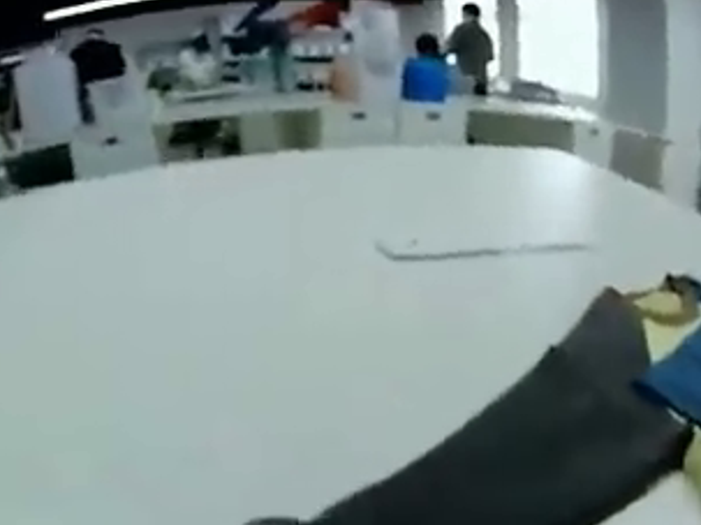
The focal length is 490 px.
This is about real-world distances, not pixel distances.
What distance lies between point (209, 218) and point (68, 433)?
40.0cm

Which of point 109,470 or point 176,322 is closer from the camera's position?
point 109,470

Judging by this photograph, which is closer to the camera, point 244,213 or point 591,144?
point 244,213

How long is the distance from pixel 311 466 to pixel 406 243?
0.314 metres

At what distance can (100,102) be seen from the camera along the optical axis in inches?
80.00

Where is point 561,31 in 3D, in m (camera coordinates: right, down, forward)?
(2.472, -2.650, 4.724)

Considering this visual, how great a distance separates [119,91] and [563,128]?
8.238 ft

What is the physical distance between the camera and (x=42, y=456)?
0.713ft

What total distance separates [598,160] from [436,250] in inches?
117.64

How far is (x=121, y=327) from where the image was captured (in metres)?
0.353

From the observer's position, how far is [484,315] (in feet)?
1.253

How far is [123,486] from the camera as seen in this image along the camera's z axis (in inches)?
8.06

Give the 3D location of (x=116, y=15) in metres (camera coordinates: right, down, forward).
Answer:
(-2.553, -3.200, 5.010)

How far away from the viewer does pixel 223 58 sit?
18.729ft

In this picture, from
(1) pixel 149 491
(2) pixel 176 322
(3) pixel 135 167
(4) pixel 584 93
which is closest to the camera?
(1) pixel 149 491

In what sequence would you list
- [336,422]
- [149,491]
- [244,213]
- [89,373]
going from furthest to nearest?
[244,213]
[89,373]
[336,422]
[149,491]

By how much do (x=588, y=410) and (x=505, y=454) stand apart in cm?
7.7

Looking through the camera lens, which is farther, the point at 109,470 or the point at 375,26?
the point at 375,26

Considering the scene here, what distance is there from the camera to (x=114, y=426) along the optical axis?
0.805 ft

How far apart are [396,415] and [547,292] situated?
231 millimetres

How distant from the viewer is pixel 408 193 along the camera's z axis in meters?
0.702

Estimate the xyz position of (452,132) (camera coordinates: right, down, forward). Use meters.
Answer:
(0.556, -0.691, 2.515)

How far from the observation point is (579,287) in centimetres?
44.2
